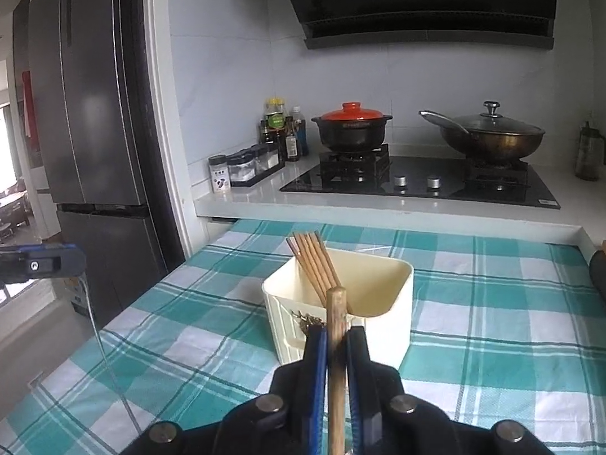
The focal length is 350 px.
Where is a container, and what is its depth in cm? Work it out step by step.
Position in the image: (219, 172)
Edge pixels: (217, 154), (221, 192)
Apparent span = sqrt((221 - 217)^2 + (192 - 154)^2) = 38 px
Actual span ≈ 11.4 cm
Depth = focal length * actual span / apparent span = 350 * 11.4 / 38 = 105.0 cm
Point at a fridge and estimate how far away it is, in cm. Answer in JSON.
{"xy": [84, 108], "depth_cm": 93.0}
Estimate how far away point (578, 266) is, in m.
0.583
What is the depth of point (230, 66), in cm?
104.1
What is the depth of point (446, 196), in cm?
82.4
